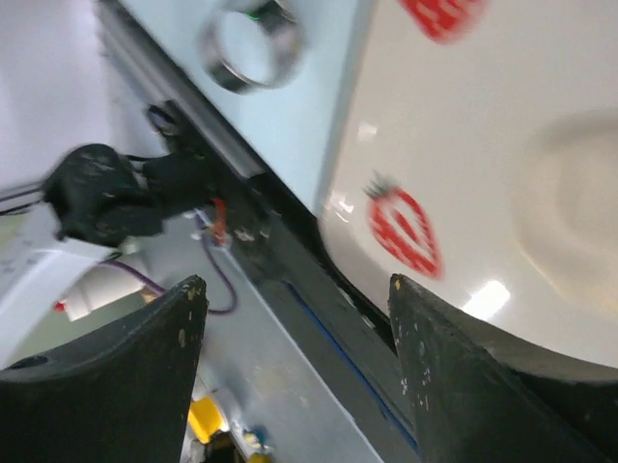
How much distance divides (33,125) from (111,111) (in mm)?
112

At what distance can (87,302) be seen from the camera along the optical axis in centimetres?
70.8

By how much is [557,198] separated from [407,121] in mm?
85

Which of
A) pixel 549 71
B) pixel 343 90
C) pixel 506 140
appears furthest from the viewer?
pixel 343 90

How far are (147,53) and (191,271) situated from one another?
295 mm

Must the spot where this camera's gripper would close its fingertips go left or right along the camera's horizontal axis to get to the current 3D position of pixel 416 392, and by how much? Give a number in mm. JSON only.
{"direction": "right", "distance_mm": 33}

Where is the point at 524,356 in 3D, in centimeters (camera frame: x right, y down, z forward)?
(4.0, 2.3, 7.7)

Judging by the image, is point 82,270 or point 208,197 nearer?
point 82,270

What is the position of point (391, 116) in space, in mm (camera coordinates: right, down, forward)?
(46, -65, 234)

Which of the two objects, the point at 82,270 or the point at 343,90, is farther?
the point at 82,270

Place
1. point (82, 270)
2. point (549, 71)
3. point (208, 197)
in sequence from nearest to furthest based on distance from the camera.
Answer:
point (549, 71) → point (82, 270) → point (208, 197)

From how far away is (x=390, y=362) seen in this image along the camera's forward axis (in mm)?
315

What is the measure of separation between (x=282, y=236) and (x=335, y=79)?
6.10 inches

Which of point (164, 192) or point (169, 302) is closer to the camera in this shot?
point (169, 302)

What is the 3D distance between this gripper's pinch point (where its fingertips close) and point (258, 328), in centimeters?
35.7

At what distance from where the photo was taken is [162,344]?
98 millimetres

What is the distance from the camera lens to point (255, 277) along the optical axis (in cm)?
44.1

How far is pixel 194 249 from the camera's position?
55.8 cm

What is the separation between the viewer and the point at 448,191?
0.730 feet

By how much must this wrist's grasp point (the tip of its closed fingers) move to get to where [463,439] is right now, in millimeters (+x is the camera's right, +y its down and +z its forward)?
(35, 23, -68)

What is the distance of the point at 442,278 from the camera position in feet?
0.81

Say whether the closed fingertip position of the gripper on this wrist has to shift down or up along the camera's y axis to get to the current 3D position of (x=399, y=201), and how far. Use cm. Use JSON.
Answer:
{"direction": "up", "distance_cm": 3.6}

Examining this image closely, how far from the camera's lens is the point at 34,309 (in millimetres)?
375

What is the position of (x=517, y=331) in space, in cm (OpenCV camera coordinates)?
(10.9, 5.3, 22.0)

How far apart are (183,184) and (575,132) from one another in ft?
1.06

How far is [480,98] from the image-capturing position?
7.55 inches
